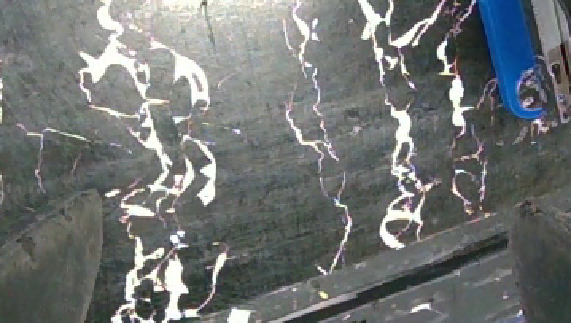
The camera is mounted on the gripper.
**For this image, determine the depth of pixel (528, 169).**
Roughly 40.2 centimetres.

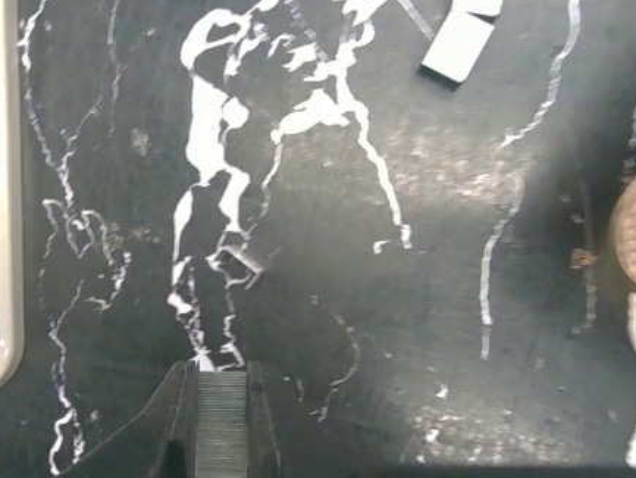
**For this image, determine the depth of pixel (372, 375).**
Roughly 19.1 centimetres.

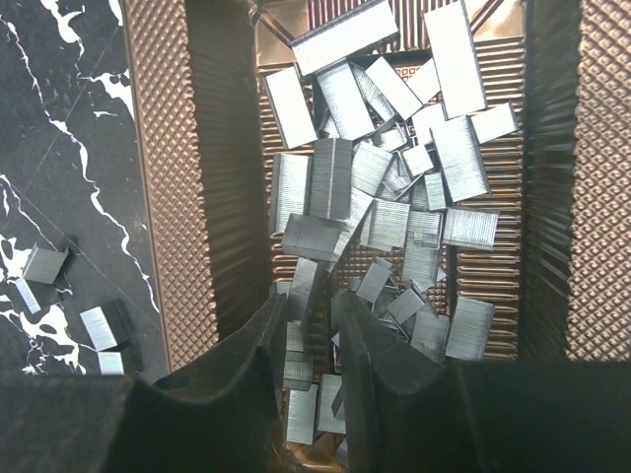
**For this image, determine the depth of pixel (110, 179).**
Roughly 18.3 centimetres.

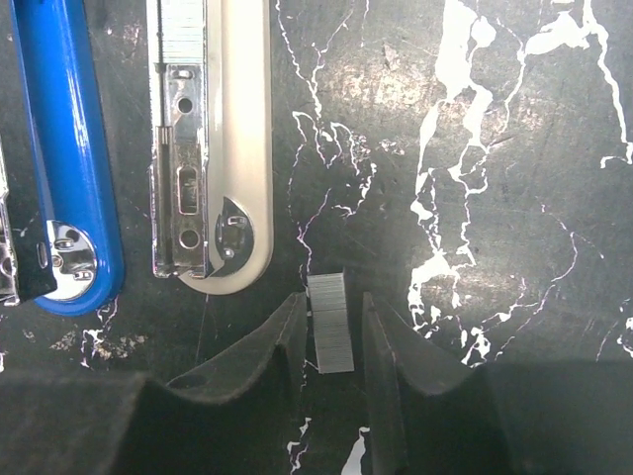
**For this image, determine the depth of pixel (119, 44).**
Roughly 14.5 centimetres.

